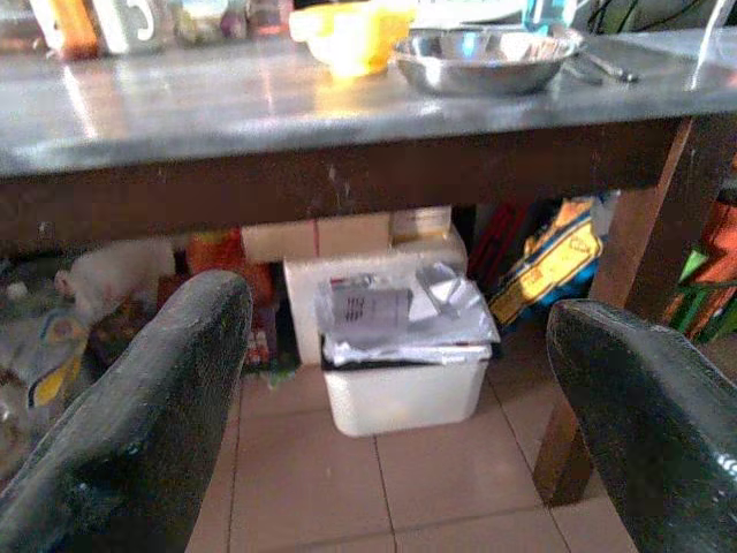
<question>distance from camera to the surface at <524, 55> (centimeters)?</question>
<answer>approximately 43.5 centimeters</answer>
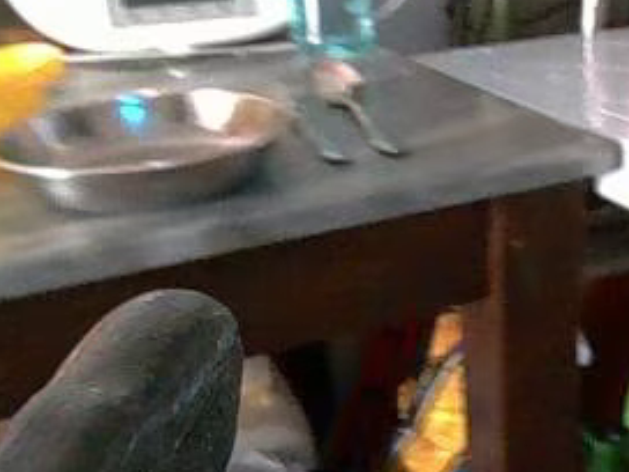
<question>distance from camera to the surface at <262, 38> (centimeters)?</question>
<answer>approximately 85.2 centimeters</answer>
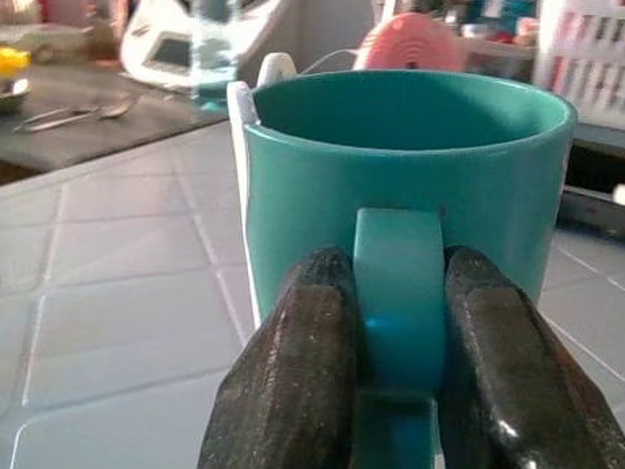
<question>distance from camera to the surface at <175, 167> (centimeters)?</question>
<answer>approximately 59.6 centimeters</answer>
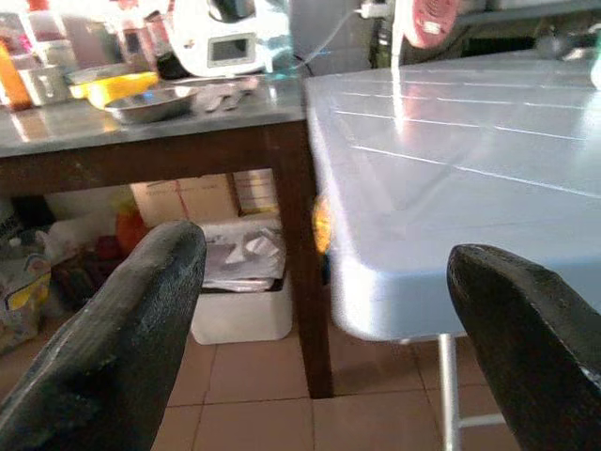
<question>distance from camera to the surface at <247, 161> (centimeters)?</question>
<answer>approximately 63.2 centimeters</answer>
